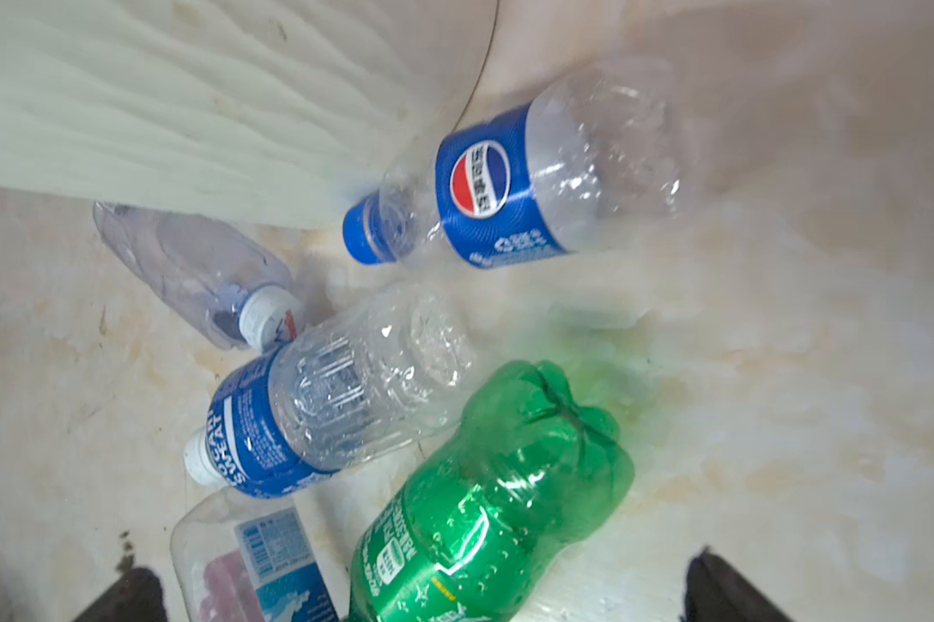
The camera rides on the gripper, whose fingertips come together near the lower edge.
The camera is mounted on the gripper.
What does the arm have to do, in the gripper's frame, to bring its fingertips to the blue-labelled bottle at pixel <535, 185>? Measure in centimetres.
right by 4.1, up by 1.9 and forward by 12.8
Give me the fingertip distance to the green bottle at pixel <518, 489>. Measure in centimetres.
10.6
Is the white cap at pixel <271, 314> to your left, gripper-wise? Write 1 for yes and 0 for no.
1
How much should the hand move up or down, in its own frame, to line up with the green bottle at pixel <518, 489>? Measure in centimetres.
down by 6.3
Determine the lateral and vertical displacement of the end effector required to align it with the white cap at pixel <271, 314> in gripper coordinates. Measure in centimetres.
left by 7.3 and down by 6.6
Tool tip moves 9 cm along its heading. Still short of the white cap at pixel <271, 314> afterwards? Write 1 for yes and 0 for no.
1
